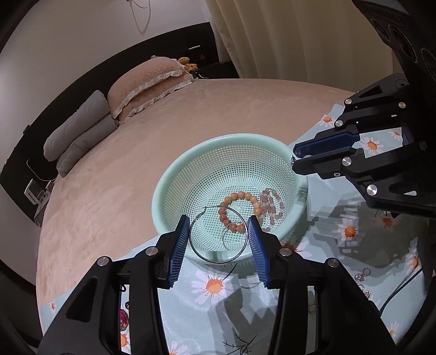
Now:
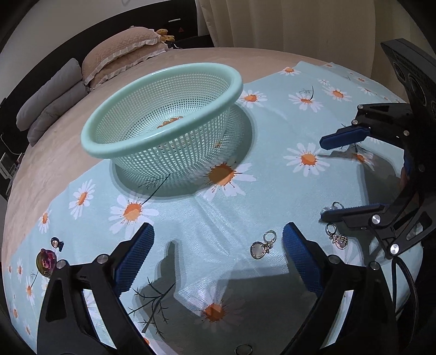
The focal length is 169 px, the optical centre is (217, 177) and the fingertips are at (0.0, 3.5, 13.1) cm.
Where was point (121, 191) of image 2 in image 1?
[198, 266]
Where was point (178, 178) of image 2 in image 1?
[251, 257]
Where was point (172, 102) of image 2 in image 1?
[228, 166]
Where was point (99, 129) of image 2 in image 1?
[166, 203]
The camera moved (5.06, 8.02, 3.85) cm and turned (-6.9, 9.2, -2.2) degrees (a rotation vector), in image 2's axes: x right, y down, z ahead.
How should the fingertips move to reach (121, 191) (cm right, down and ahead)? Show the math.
Same point in image 1: (198, 266)
Lens distortion: too large to triangulate
Estimated depth ≈ 17.9 cm
Right of the camera ≈ -11.5 cm
Down from the camera ≈ 1.6 cm
From the fingertips = (right, down, depth) - fingertips = (-11.5, 1.6, 17.9) - (0.0, 3.5, 13.1) = (-11.5, -1.9, 4.8) cm
If I closed now, would that point be between the fingertips? no
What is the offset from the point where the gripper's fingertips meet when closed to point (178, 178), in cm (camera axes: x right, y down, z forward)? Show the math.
Same point in image 1: (251, 257)
Lens distortion: too large to triangulate
Estimated depth ≈ 18.1 cm
Right of the camera = (x - centre x) * depth / focal length = (178 - 217) * 18.1 / 169 = -4.2 cm
Down from the camera = (y - centre y) * depth / focal length = (178 - 177) * 18.1 / 169 = 0.1 cm
From the fingertips = (right, down, depth) - fingertips = (-4.2, 0.1, 18.1) - (0.0, 3.5, 13.1) = (-4.2, -3.4, 5.0) cm
If I closed now, would that point be between the fingertips? no
